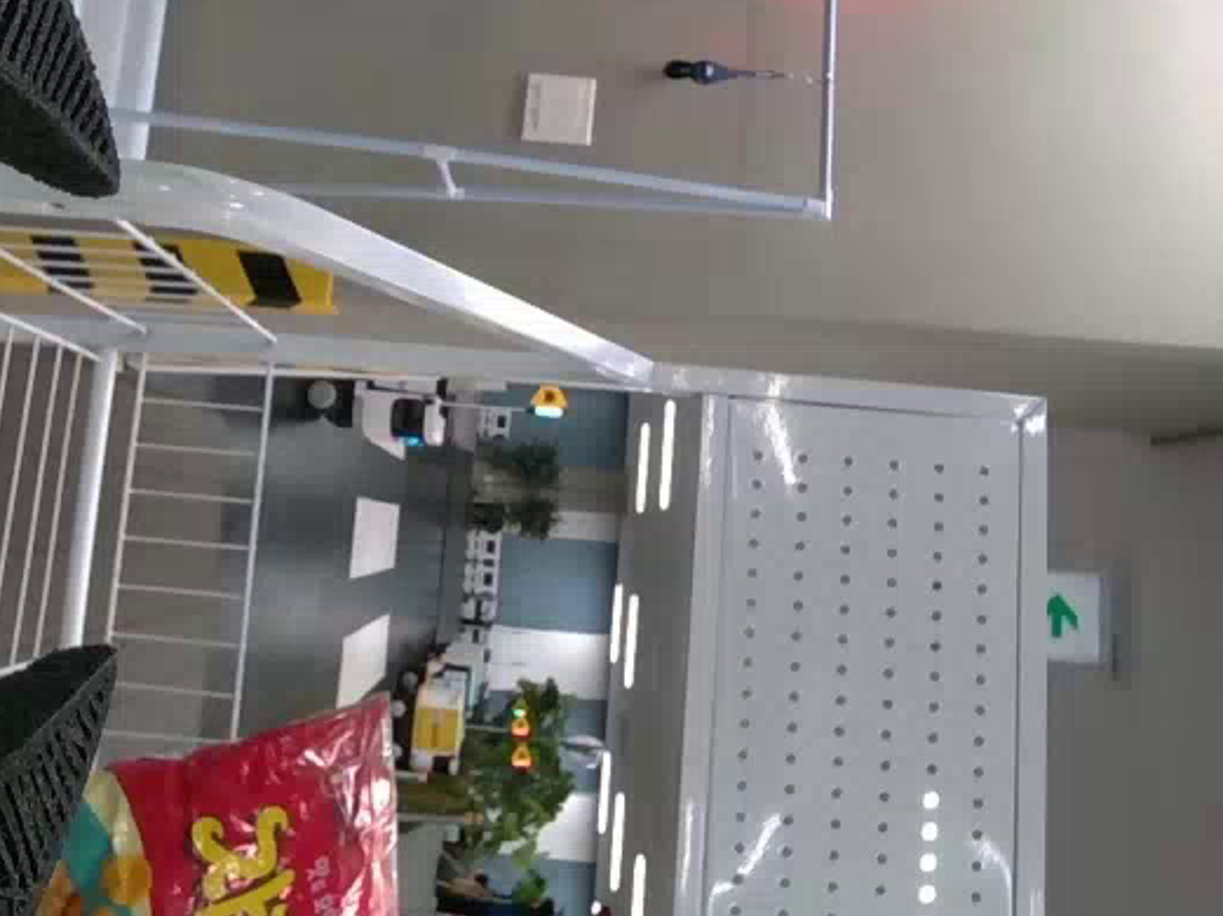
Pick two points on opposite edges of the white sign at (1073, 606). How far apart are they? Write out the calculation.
Physical size ≈ 22.0 cm
Edges: (1073, 574), (1073, 661)
Apparent size = 661 - 574 = 87 px
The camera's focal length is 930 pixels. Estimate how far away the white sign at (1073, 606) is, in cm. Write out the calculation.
Depth = focal length * physical size / apparent size = 930 * 22.0 / 87 = 235.2 cm
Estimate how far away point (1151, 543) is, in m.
2.242
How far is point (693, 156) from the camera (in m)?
1.580
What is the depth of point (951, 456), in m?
0.508
